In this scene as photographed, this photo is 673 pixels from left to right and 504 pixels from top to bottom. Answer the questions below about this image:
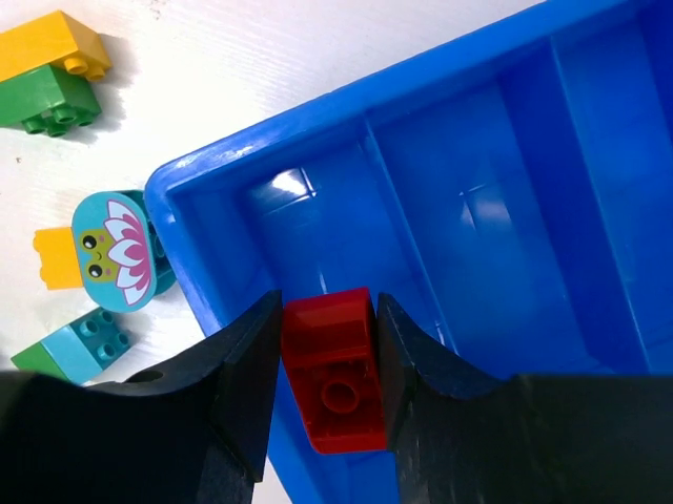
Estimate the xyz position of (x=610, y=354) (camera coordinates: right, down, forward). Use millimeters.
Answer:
(145, 58, 224)

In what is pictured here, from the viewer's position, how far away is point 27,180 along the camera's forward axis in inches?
9.06

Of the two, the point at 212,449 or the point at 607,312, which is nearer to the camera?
the point at 212,449

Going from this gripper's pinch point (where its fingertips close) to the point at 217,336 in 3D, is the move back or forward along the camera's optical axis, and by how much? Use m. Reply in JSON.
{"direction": "back", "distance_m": 0.049}

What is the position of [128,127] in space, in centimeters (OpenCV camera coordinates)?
(-12.0, -6.8, 22.7)

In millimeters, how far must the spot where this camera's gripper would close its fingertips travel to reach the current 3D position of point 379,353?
26

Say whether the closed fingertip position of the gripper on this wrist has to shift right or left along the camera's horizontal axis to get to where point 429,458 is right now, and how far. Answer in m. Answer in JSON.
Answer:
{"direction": "right", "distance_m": 0.018}

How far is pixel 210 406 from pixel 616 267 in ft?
0.614

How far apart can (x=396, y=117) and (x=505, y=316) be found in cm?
13.5

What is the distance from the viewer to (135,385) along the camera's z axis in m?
0.066

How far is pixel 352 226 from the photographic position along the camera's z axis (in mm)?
238

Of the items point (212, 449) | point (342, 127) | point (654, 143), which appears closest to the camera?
point (212, 449)

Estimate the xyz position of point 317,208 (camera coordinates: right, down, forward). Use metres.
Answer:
(-0.016, -0.023, 0.236)

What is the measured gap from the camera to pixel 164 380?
71 millimetres

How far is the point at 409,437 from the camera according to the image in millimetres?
67

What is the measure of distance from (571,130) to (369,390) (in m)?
0.139

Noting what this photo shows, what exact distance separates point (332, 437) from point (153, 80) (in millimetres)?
204

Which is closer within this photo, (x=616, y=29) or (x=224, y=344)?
(x=224, y=344)

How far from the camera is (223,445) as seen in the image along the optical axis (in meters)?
0.076

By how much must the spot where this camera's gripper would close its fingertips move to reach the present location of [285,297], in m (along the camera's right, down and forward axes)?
(-0.030, 0.010, 0.096)

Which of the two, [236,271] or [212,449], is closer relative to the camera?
[212,449]

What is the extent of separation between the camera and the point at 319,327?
0.443 ft

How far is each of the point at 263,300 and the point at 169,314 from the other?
0.140 metres

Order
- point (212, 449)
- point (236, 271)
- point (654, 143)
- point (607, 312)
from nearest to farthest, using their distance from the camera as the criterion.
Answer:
point (212, 449) → point (236, 271) → point (607, 312) → point (654, 143)

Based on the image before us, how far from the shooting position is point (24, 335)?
24.6cm

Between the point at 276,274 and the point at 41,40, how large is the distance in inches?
6.27

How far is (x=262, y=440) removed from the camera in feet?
0.355
